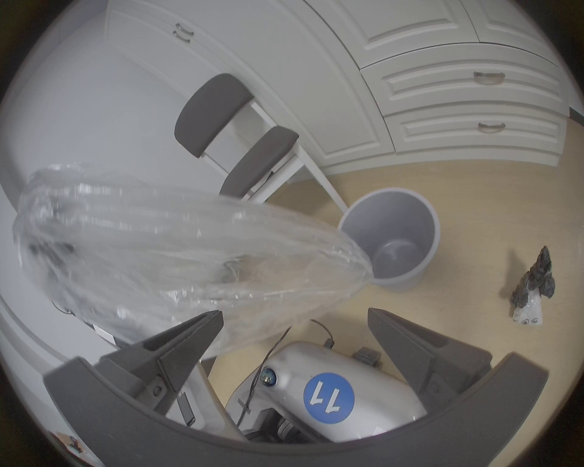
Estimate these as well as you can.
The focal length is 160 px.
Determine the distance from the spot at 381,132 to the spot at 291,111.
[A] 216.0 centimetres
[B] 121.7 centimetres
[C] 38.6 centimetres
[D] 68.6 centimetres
C
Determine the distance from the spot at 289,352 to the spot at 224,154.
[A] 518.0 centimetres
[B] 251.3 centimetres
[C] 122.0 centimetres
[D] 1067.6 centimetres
C
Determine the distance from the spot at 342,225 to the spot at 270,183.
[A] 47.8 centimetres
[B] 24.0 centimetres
B
